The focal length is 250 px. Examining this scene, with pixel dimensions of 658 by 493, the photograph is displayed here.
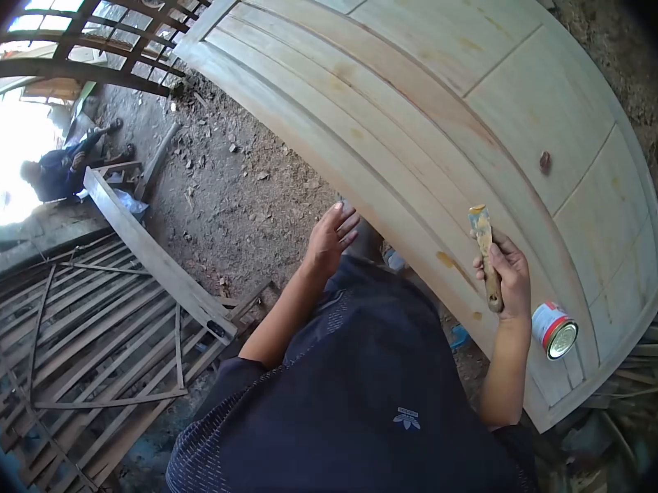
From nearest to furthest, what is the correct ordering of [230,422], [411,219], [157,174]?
1. [230,422]
2. [411,219]
3. [157,174]

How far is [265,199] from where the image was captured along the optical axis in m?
1.45

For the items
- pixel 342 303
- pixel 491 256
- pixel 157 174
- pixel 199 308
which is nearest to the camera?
pixel 491 256

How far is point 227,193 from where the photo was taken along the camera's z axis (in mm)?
1509

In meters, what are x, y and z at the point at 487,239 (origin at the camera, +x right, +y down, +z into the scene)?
(0.235, -0.013, 0.323)

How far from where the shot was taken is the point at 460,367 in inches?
53.39

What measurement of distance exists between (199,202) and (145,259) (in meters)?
0.59

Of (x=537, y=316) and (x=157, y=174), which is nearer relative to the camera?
(x=537, y=316)

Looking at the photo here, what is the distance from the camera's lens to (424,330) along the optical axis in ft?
1.19

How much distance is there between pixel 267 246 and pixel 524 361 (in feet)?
4.73

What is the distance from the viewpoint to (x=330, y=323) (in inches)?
15.49

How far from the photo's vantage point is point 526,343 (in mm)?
281

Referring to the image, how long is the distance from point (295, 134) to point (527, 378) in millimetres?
878

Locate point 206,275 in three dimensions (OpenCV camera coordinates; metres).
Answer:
(-0.903, 0.210, 1.706)

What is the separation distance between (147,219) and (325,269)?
2.07 m

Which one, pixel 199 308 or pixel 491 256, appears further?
pixel 199 308

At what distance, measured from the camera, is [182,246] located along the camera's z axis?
5.612 ft

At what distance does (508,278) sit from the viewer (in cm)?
28.6

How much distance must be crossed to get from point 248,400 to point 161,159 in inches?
79.89

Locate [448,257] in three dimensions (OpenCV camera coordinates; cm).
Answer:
(25.1, 2.3, 48.8)

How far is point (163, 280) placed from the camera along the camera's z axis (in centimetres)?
117.5

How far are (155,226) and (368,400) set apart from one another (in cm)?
227.5

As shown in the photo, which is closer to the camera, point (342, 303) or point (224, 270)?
point (342, 303)
